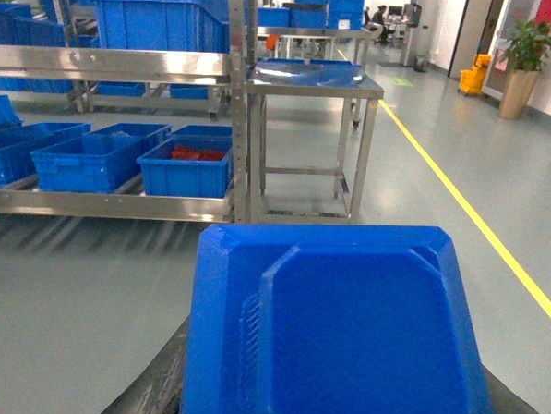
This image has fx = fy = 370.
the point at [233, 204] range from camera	164cm
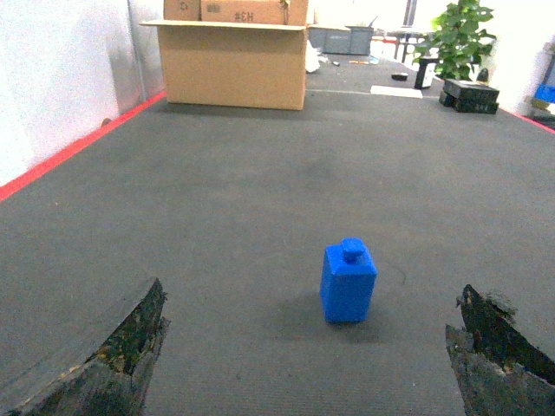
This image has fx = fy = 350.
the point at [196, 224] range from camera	54cm
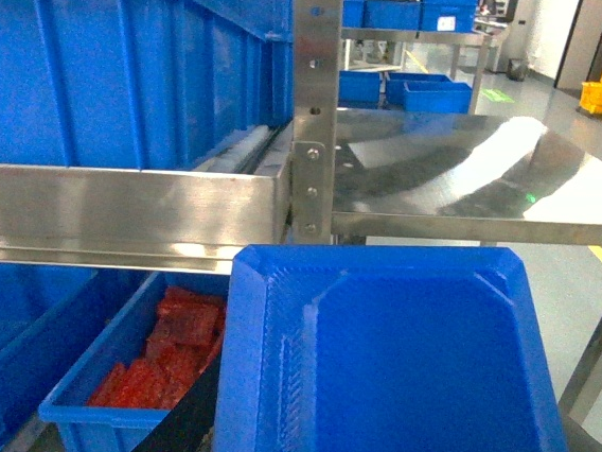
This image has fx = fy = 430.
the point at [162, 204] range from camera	40cm
